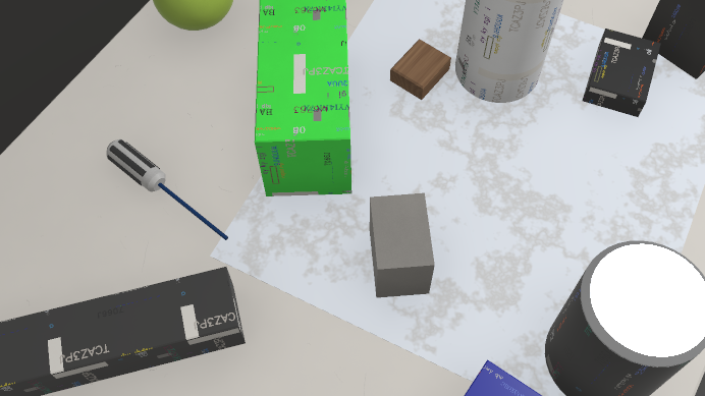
[request] Say how far the screwdriver at (147, 174) is from the block at (420, 69). Give it in centimeters. Round it.
[reply] The distance is about 22 centimeters.
[request] If I'm looking through this camera, how far away is the can at (630, 326) in centimeters? Round it.
[reply] Around 44 centimeters.
[request] Find the depth of the block at (420, 69). Give it in centimeters. Round it.
[reply] Estimated at 64 centimeters.
[request] Identify whichever of the box at (303, 95) and the spot at pixel (357, 96) lies farther from the camera.
[reply] the spot at pixel (357, 96)
[request] Order the spot at pixel (656, 29) and the spot at pixel (556, 368) by distance to the camera: which is closest?
[reply] The spot at pixel (556, 368), by the look of it.
[request] What depth would a depth sensor at the camera report for the screwdriver at (147, 174) in centimeters? Round it.
[reply] I'd say 59 centimeters.
